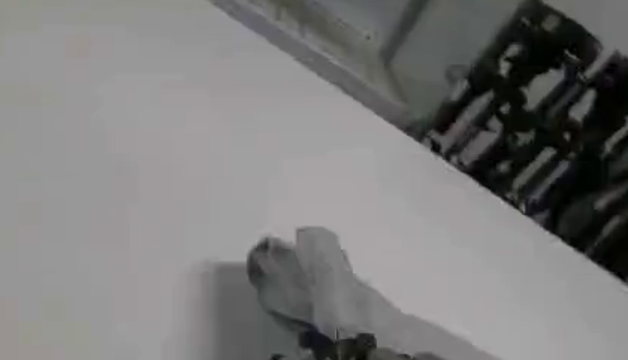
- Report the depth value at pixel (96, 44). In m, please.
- It's roughly 0.365m from the lens.
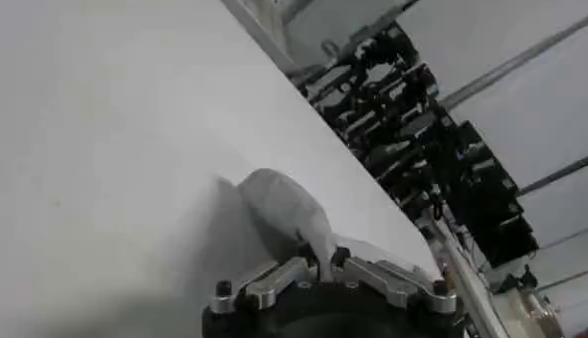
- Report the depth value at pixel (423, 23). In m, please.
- It's roughly 1.572m from the lens.
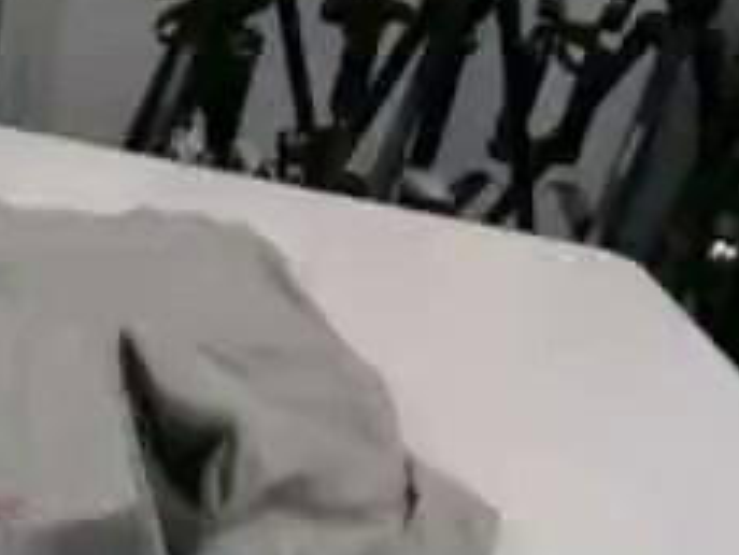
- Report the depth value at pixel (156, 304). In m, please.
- It's roughly 0.491m from the lens.
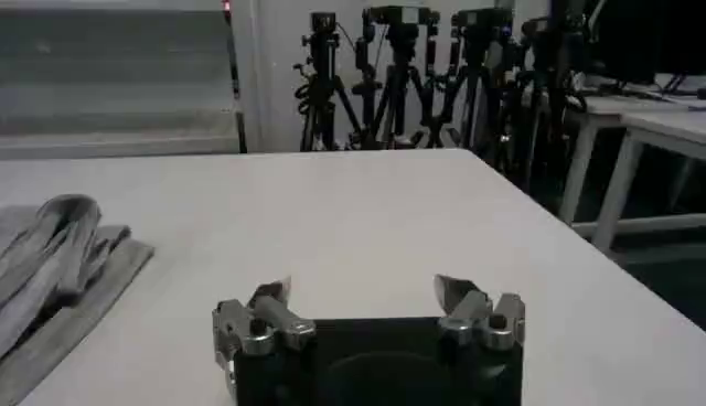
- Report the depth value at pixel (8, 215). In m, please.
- It's roughly 0.471m from the lens.
